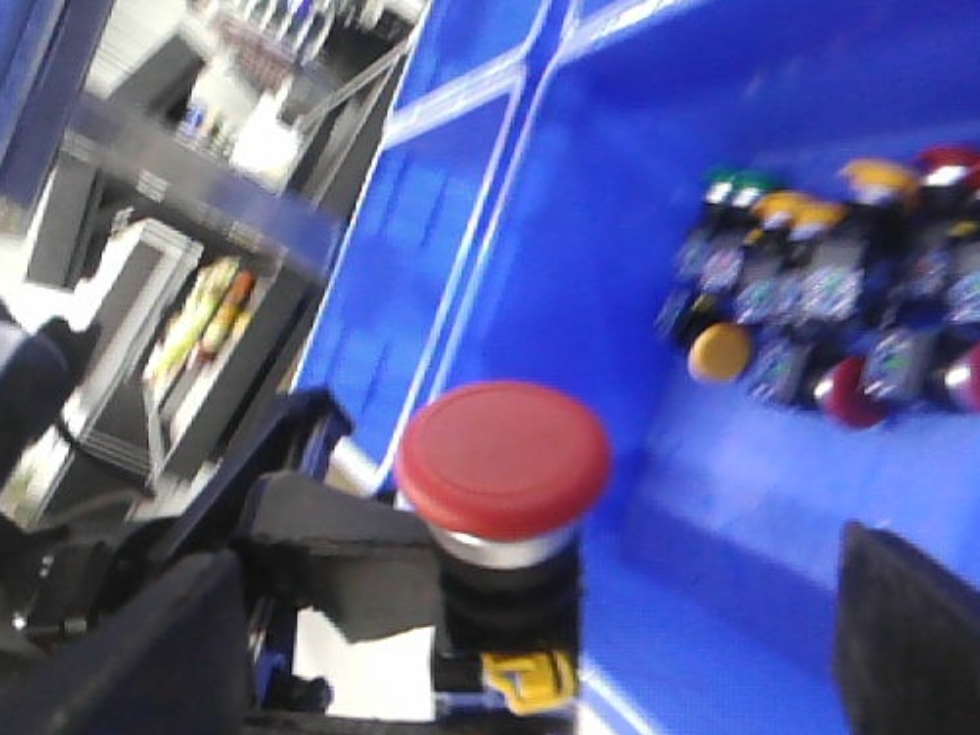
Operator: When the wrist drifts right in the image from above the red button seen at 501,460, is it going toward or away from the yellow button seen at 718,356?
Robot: toward
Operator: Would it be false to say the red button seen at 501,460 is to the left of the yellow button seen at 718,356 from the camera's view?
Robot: no
